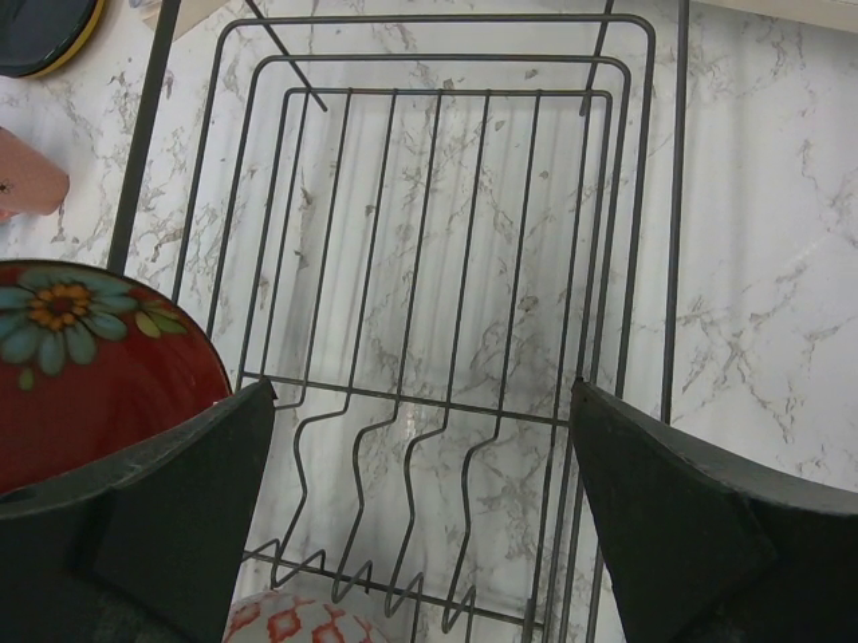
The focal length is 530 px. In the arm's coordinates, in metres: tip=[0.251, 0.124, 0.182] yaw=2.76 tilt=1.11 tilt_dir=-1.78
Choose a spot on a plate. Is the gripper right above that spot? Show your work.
Plate: pixel (94, 348)
Spot straight below the gripper: (516, 416)
Offset right in the image ≈ -0.128 m
Offset up in the image ≈ 0.020 m
Image right, in the arm's axes = (cos(yaw), sin(yaw)) = (cos(2.76), sin(2.76)) = (-0.928, 0.372)
Image up, in the arm's axes = (-sin(yaw), cos(yaw)) = (-0.372, -0.928)
Move = offset right * image right + offset up * image up = -0.128 * (-0.928, 0.372) + 0.020 * (-0.372, -0.928) = (0.111, -0.066) m
Target = tip + move = (0.251, 0.124) + (0.111, -0.066) = (0.362, 0.058) m
Distance to move = sqrt(0.111^2 + (-0.066)^2) = 0.129 m
Lined up (within 0.02 m)? 0.129 >= 0.02, so no
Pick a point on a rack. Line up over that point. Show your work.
Rack: pixel (443, 94)
Spot straight below the gripper: (516, 416)
Offset right in the image ≈ -0.040 m
Offset up in the image ≈ 0.218 m
Image right, in the arm's axes = (cos(yaw), sin(yaw)) = (cos(2.76), sin(2.76)) = (-0.928, 0.372)
Image up, in the arm's axes = (-sin(yaw), cos(yaw)) = (-0.372, -0.928)
Move = offset right * image right + offset up * image up = -0.040 * (-0.928, 0.372) + 0.218 * (-0.372, -0.928) = (-0.044, -0.217) m
Target = tip + move = (0.251, 0.124) + (-0.044, -0.217) = (0.207, -0.093) m
Distance to move = sqrt((-0.044)^2 + (-0.217)^2) = 0.221 m
Lined up to begin with (within 0.02 m)? 0.221 >= 0.02, so no
